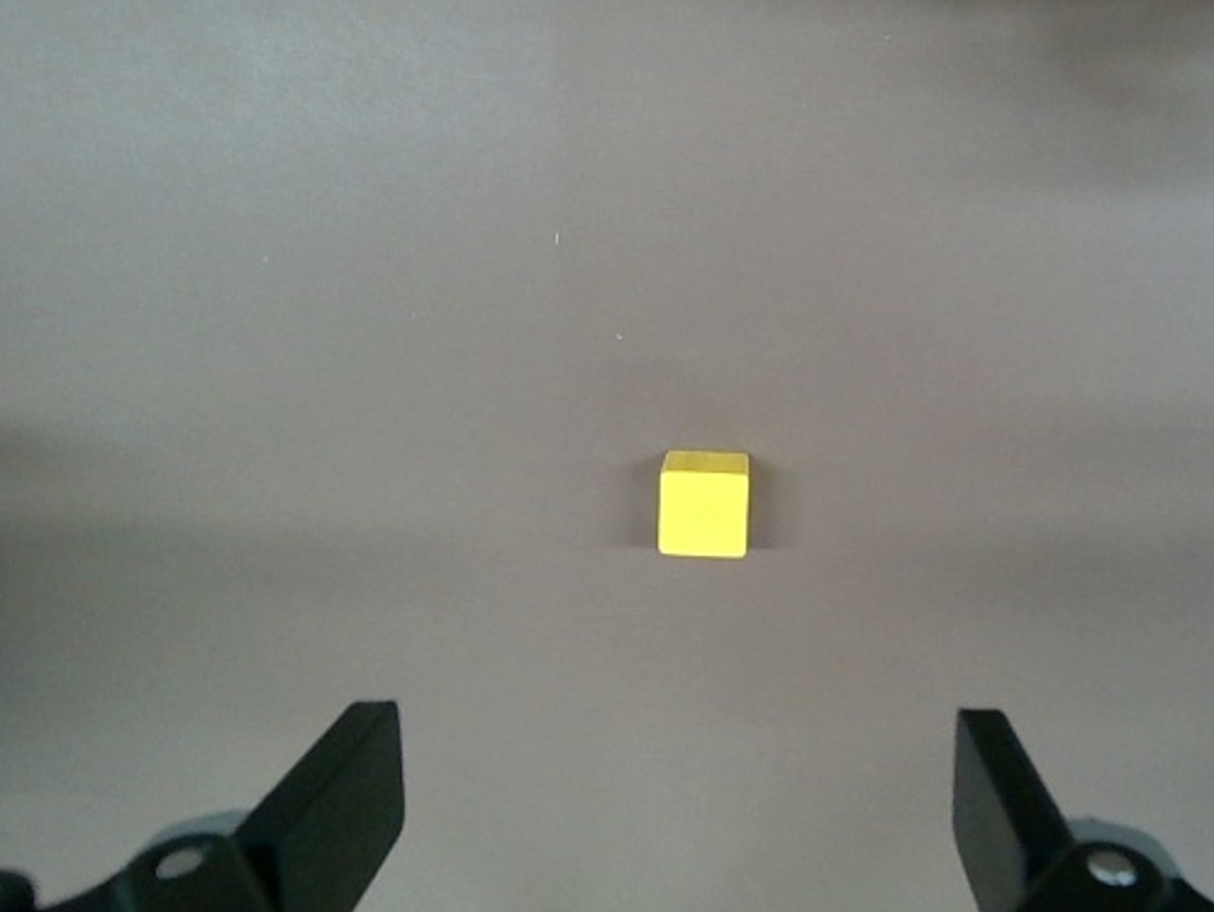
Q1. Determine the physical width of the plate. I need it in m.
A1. I can't tell, because I don't see any plate.

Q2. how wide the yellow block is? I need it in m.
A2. Somewhere near 0.050 m.

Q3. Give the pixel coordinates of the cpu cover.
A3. I don't see any cpu cover in this image.

